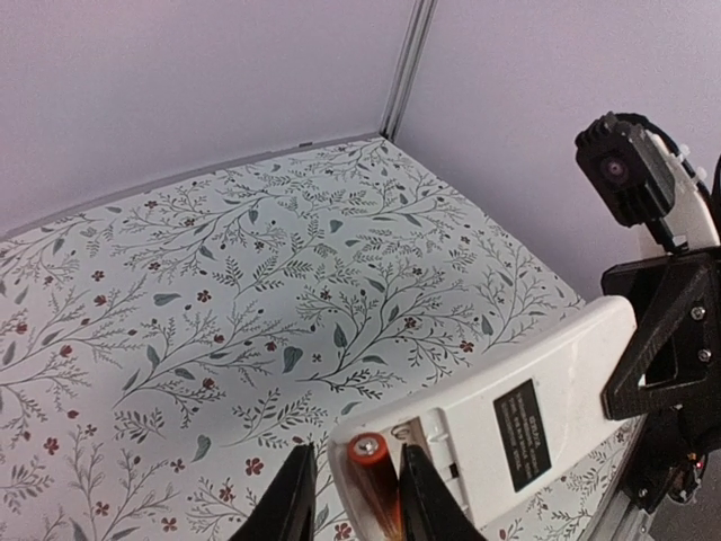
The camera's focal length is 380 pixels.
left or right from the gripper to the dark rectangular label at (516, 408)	right
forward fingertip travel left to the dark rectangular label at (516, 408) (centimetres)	1.8
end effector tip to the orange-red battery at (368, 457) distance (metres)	0.004
